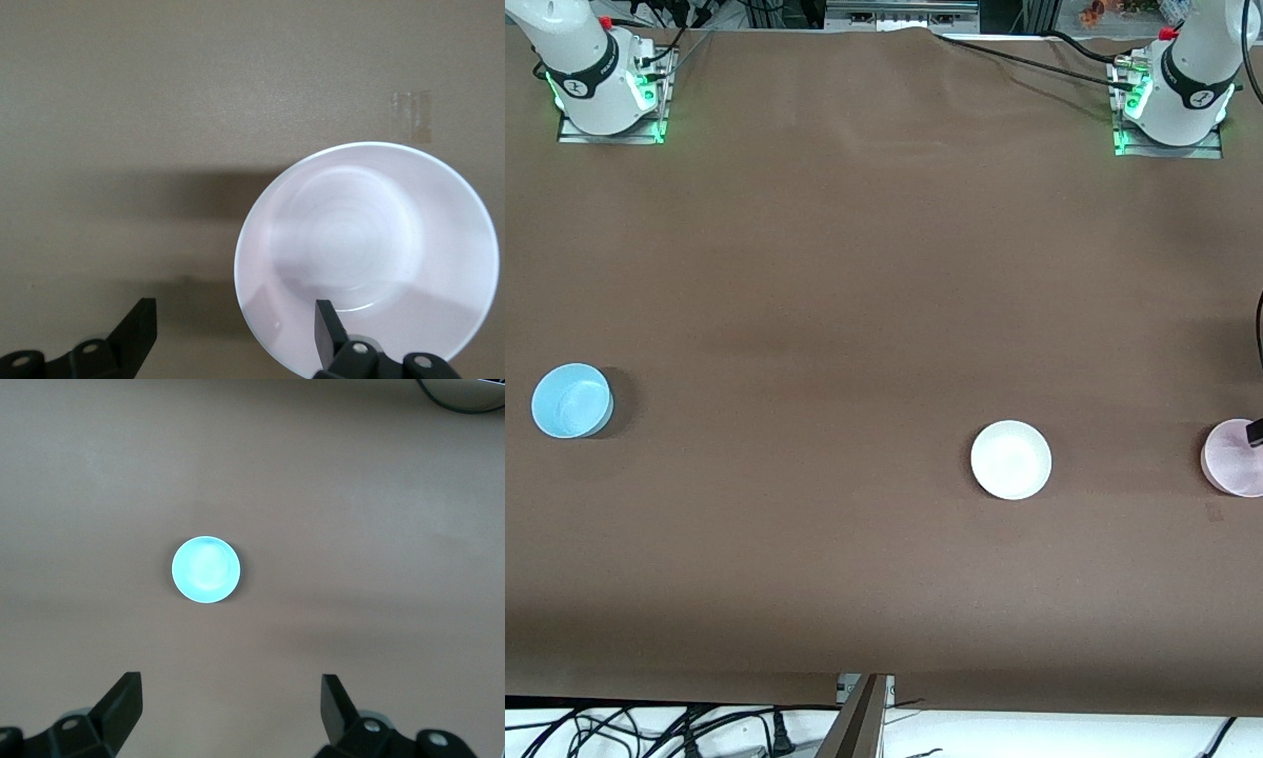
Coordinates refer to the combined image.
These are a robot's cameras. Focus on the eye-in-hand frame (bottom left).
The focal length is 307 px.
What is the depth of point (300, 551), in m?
0.585
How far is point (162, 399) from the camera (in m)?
0.526
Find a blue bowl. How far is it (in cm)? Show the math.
Location: (206, 570)
Edges: (171, 570), (239, 570)
Size in pixels = 239 - 171 = 68 px
True size ≈ 12.3 cm
Depth = focal length · true size / size in pixels = 307 · 12.3 / 68 = 55.5 cm
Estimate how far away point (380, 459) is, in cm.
56.5
